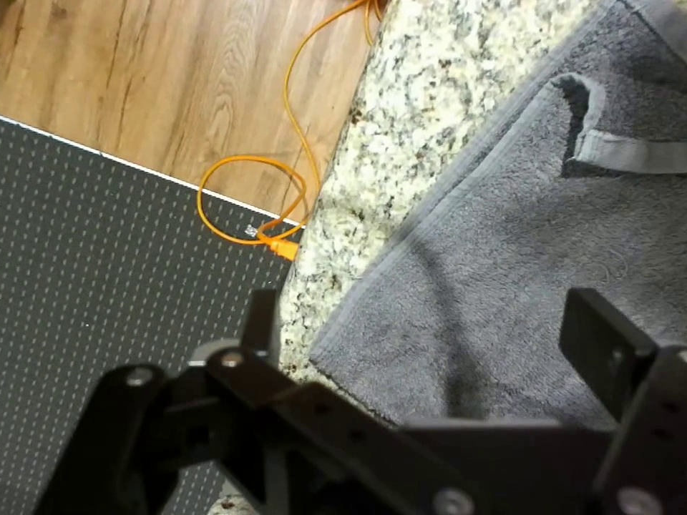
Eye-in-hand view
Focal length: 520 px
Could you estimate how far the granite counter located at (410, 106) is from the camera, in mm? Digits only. 332
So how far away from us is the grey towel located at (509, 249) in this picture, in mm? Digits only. 329
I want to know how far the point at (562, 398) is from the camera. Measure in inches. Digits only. 13.6
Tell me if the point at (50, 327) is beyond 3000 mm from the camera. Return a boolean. False
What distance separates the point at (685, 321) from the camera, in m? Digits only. 0.323
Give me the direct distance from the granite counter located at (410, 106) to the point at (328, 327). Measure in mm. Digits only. 152
